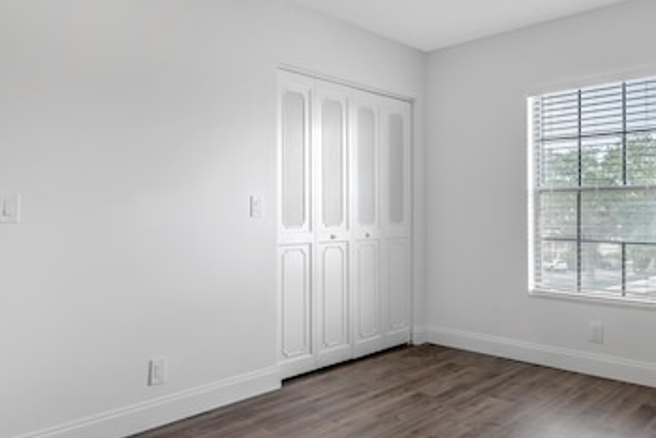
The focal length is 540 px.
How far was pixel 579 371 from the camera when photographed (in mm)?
4060

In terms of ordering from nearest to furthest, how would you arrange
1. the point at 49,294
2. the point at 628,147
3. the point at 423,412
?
1. the point at 49,294
2. the point at 423,412
3. the point at 628,147

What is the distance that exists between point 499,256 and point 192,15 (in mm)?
3024

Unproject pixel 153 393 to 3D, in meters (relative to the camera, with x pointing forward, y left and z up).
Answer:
(3.05, 0.99, -0.98)

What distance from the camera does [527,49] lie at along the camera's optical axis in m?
4.31

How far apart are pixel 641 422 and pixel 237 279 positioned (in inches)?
99.6

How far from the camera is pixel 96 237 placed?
280cm

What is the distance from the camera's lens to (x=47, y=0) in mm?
2617

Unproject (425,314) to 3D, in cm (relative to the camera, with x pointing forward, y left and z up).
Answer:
(504, -91, -89)

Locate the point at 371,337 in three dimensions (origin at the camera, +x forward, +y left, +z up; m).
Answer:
(4.57, -0.37, -1.00)

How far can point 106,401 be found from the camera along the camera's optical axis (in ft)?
9.37

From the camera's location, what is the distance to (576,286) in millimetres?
4144

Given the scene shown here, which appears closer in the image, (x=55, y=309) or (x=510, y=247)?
(x=55, y=309)

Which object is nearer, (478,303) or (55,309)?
(55,309)

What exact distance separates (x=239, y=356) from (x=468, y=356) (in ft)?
6.73

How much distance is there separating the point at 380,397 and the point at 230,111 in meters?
2.09

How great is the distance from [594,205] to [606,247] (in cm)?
32

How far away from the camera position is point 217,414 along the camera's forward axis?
325 cm

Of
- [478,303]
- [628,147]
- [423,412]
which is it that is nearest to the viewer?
[423,412]

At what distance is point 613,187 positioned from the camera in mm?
3912

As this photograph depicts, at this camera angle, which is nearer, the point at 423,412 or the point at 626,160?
the point at 423,412

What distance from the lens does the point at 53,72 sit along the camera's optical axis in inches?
104

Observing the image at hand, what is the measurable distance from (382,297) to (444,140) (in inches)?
60.3
